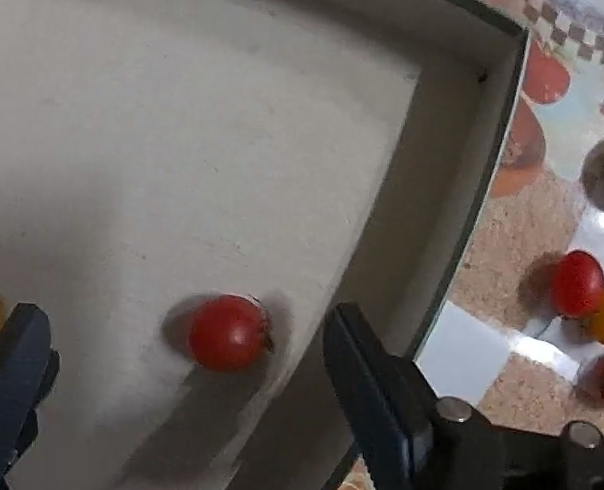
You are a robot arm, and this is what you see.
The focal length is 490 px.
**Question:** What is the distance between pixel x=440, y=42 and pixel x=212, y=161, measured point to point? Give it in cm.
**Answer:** Roughly 8.4 centimeters in a straight line.

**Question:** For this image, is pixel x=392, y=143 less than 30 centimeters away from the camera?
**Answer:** Yes

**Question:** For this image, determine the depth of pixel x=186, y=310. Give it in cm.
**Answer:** The camera is 15.4 centimeters from pixel x=186, y=310.

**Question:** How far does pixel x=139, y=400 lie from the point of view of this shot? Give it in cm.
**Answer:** About 15.5 centimeters from the camera.

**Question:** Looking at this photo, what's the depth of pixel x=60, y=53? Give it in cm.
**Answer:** It's roughly 15.4 centimeters from the lens.

